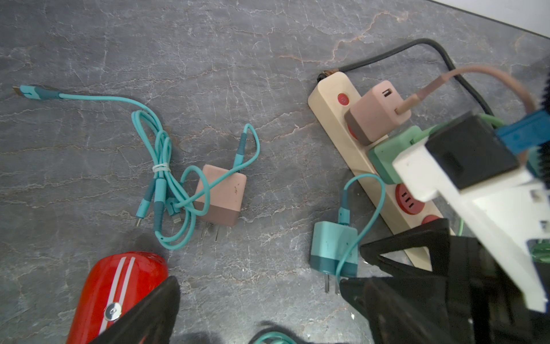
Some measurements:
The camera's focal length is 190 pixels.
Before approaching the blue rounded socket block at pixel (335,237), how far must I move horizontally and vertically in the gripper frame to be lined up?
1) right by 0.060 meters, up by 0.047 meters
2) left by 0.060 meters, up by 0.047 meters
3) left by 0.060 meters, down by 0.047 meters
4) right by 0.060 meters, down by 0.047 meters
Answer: 4) right by 0.060 meters, down by 0.047 meters
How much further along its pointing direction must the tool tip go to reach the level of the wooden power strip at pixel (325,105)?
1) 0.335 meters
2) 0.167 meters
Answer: 2) 0.167 meters
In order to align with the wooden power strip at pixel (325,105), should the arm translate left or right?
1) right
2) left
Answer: 1) right
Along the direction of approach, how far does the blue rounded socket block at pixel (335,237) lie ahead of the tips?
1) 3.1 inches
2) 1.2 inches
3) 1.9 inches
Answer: 1) 3.1 inches
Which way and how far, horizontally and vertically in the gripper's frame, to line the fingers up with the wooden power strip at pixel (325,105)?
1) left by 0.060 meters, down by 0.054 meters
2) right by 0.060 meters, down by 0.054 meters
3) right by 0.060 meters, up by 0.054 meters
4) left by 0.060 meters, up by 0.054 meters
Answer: 3) right by 0.060 meters, up by 0.054 meters
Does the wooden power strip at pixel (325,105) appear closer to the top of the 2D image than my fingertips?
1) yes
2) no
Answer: 1) yes
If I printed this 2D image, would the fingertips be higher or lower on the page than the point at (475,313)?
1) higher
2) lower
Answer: 1) higher
